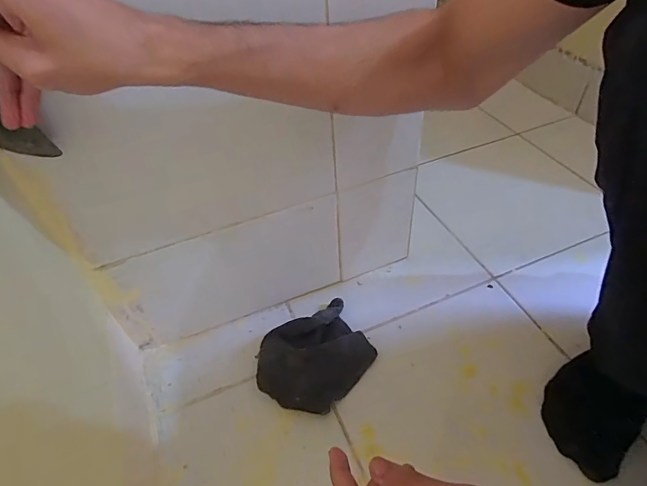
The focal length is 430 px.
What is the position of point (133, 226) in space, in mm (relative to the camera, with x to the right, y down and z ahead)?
(-200, -17, 447)

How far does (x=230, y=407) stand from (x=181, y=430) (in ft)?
0.20

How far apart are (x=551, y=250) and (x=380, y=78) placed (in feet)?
1.54

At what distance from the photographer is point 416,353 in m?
0.56

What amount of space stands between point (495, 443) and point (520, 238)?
1.072ft

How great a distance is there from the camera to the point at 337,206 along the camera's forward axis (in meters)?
0.54

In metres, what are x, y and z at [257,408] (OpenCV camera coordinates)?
(-0.081, 0.204, 0.524)

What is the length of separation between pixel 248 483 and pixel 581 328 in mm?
463

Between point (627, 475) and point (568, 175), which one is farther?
point (568, 175)

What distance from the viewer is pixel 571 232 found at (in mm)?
682

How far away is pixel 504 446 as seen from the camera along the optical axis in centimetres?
48.7

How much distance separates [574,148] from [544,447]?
62.6 cm

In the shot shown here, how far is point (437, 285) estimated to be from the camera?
2.083ft

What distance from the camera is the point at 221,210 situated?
1.567 ft

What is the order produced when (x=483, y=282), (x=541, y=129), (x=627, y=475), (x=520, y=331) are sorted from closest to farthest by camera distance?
(x=627, y=475) < (x=520, y=331) < (x=483, y=282) < (x=541, y=129)

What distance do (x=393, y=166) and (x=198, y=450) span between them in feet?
1.34

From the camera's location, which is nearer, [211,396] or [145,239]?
[145,239]

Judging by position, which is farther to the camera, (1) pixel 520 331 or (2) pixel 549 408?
(1) pixel 520 331

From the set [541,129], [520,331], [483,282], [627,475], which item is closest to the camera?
[627,475]

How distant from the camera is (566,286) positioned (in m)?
0.62

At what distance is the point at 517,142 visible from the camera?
891mm

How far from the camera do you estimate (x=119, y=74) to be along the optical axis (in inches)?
10.71

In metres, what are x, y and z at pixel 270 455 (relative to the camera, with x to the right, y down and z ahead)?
(-0.061, 0.243, 0.487)
